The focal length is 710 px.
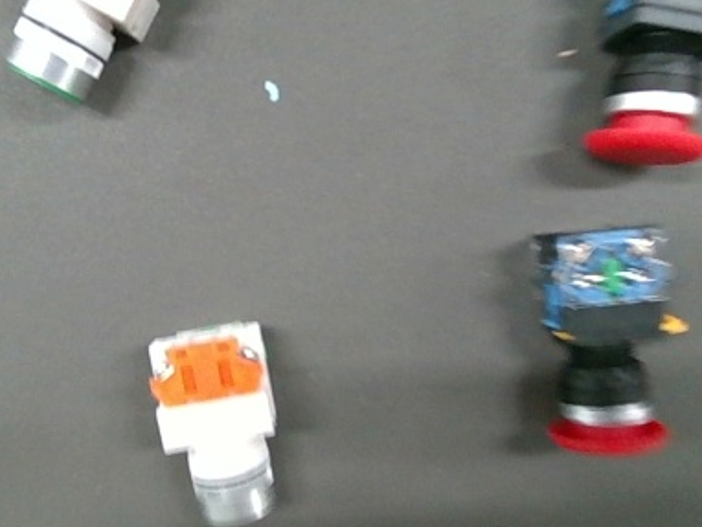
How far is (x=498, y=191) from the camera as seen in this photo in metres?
0.258

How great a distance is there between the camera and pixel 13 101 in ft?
0.785

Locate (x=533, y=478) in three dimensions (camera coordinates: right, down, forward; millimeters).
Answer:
(69, 82, 269)

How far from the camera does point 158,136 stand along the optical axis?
24.5 centimetres

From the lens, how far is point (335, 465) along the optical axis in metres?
0.261

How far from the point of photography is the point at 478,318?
0.858 feet

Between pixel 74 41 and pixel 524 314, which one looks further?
pixel 524 314

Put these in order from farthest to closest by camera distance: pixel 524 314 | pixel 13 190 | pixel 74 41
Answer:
pixel 524 314
pixel 13 190
pixel 74 41

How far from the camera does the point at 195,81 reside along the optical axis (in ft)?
0.804

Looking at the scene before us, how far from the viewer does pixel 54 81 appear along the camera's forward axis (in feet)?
0.722

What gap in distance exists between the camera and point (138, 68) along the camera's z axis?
9.56 inches

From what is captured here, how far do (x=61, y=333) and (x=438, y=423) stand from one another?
0.141m

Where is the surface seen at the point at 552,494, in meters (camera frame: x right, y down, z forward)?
(0.077, 0.089, 0.270)

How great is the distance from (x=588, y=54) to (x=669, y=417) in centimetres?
13.8

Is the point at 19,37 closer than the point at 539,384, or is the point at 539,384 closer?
the point at 19,37

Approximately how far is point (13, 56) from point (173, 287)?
8.9 centimetres

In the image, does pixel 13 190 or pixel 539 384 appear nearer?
pixel 13 190

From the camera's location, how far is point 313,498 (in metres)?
0.261

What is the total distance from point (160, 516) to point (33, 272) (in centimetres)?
10.1

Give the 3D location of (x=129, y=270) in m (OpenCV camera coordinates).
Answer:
(-0.078, 0.003, 0.248)

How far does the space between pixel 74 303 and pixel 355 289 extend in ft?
0.328

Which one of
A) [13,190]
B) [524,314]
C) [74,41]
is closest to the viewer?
[74,41]

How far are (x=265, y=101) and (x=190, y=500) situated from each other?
0.147 m
